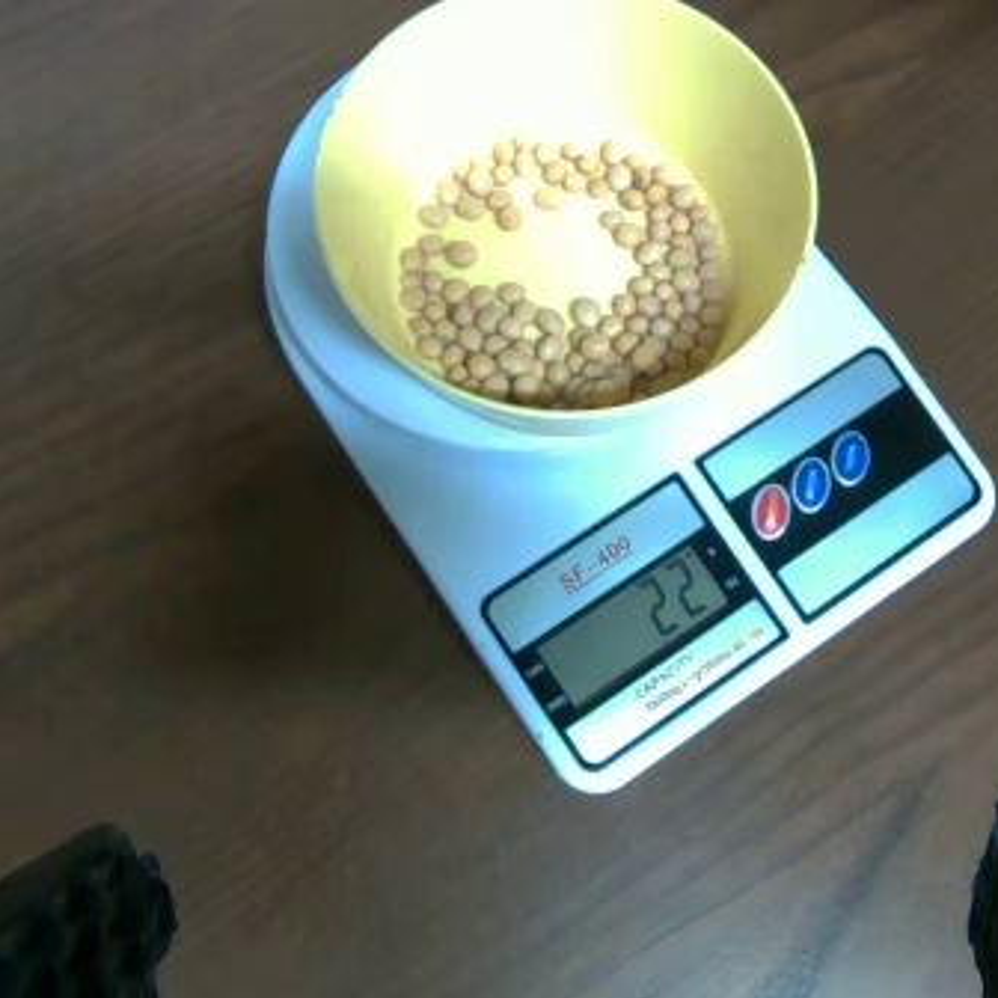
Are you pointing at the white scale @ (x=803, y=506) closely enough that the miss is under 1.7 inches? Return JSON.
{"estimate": false}
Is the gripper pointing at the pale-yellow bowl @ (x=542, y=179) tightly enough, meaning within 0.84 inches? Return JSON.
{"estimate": false}
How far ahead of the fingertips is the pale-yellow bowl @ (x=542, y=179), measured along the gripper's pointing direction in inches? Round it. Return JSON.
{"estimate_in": 9}
